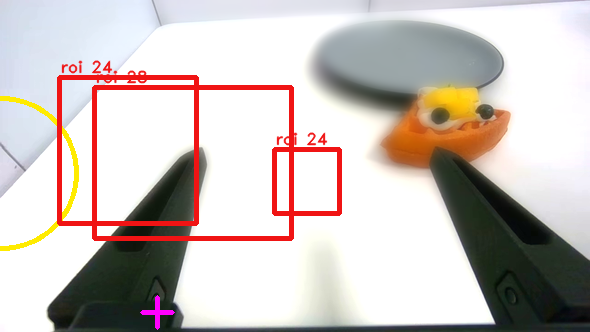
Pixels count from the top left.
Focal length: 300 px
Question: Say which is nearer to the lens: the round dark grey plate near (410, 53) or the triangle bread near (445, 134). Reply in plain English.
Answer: The triangle bread is nearer.

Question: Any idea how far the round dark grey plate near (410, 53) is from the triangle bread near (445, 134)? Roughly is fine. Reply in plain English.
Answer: Looks like 24 centimeters.

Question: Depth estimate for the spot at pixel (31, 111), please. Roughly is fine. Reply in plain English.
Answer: I'd estimate 32 centimeters.

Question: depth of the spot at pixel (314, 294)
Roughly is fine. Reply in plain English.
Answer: Somewhere near 19 centimeters.

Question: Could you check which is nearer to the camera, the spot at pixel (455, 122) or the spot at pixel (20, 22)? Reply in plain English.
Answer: Should be the spot at pixel (455, 122).

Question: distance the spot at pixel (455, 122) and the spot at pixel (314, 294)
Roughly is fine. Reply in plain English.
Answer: My estimate is 18 centimeters.

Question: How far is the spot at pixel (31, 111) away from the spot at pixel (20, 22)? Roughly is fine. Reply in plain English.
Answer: Roughly 9 centimeters.

